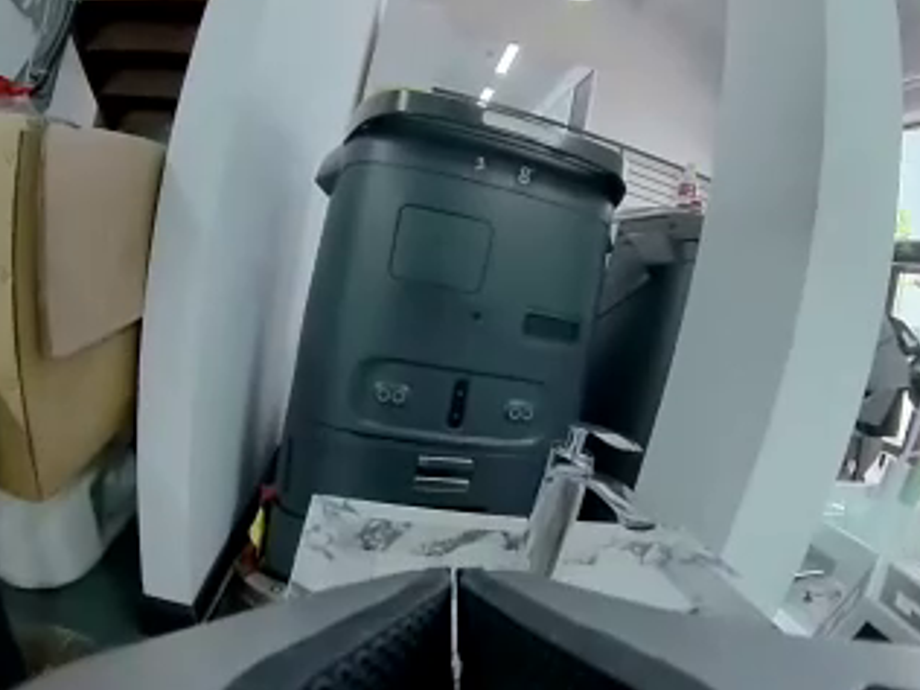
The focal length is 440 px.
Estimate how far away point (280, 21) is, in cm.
59.7
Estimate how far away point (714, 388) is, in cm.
60.7
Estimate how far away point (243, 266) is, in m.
0.738
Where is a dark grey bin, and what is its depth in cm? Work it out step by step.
Location: (461, 324)
Opposite edges: (304, 325), (587, 364)
Span in pixels = √((587 − 304)² + (364 − 325)²) = 286 px
Actual span ≈ 51.5 cm
Distance from the camera = focal length × actual span ÷ span in pixels = 440 × 51.5 ÷ 286 = 79.2 cm
